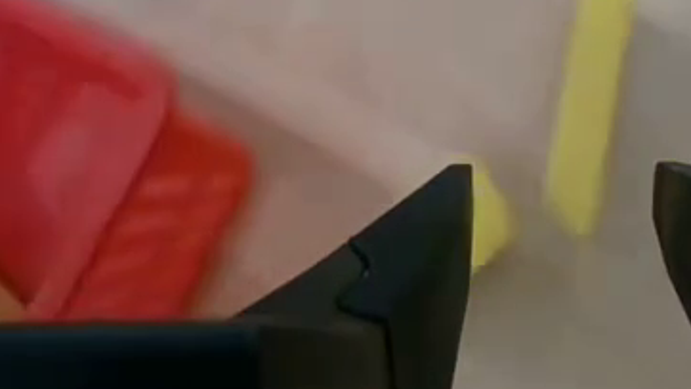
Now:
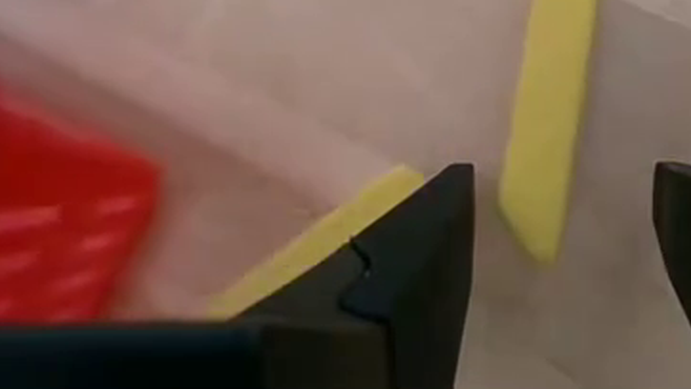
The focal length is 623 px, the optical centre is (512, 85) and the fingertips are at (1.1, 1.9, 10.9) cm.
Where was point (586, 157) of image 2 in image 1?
[618, 153]
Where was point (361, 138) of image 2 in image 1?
[423, 132]
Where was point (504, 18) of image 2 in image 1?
[548, 33]
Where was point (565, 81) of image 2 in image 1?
[600, 88]
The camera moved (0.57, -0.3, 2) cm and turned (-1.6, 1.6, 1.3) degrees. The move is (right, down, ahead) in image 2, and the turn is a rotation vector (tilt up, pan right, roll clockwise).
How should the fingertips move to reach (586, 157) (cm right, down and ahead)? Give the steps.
In image 1: (618, 153)
Lens distortion: small
With the camera's turn undone = (618, 153) rotated by (1.6, -1.6, -1.3) degrees = (601, 133)
Parallax in y = 133 - 157 = -24 px
Pixels from centre = 133 - 85 = 48 px
Depth = (focal length · move down - pixels from centre · move ahead) / parallax = (623 · (-0.3) - 48 · 2) / (-24) = (-186.9 - 96) / (-24) = -282.9 / (-24) = 11.8 cm
Right of the camera = (x - centre x) · depth / focal length = (586 - 512) · 11.8 / 623 = 1.4 cm
Down from the camera = (y - centre y) · depth / focal length = (157 - 85) · 11.8 / 623 = 1.4 cm
Offset = (right, down, depth) - fingertips = (1.4, 1.4, 11.8) - (1.1, 1.9, 10.9) = (0.3, -0.5, 0.9) cm
Between the fingers? maybe
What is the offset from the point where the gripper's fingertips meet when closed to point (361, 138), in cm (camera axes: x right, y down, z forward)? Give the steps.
In image 1: (423, 132)
Lens distortion: small
With the camera's turn undone = (423, 132) rotated by (1.6, -1.6, -1.3) degrees = (406, 117)
Parallax in x = 406 - 361 = 45 px
Pixels from centre = 406 - 512 = -106 px
Depth = (focal length · move right - pixels from centre · move ahead) / parallax = (623 · 0.57 - (-106) · 2) / 45 = (355.11 - (-212)) / 45 = 567.11 / 45 = 12.6 cm
Right of the camera = (x - centre x) · depth / focal length = (361 - 512) · 12.6 / 623 = -3.1 cm
Down from the camera = (y - centre y) · depth / focal length = (138 - 85) · 12.6 / 623 = 1.1 cm
Offset = (right, down, depth) - fingertips = (-3.1, 1.1, 12.6) - (1.1, 1.9, 10.9) = (-4.2, -0.8, 1.7) cm
Between the fingers? no
